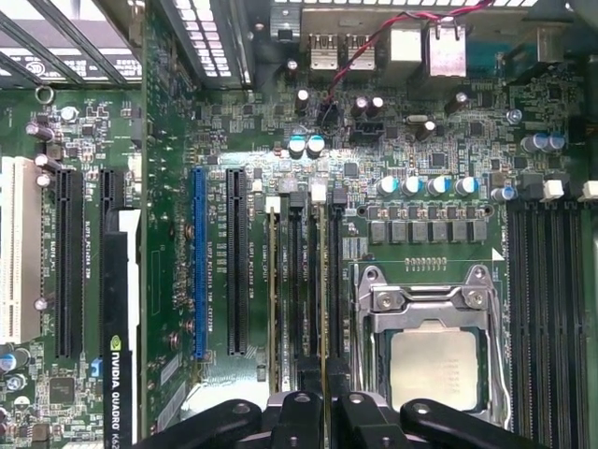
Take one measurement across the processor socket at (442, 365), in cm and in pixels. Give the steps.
Actual size ~ 4.3 cm
Edge pixels: (391, 365), (477, 365)
Apparent size = 477 - 391 = 86 px
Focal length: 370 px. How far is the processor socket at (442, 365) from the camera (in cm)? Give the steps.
Distance from the camera = focal length * actual size / apparent size = 370 * 4.3 / 86 = 18.5 cm
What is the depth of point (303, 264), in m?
0.185
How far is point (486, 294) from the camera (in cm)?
18.6
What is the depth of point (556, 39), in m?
0.172
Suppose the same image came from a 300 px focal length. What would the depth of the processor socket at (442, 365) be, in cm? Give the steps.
Distance from the camera = focal length * actual size / apparent size = 300 * 4.3 / 86 = 15.0 cm
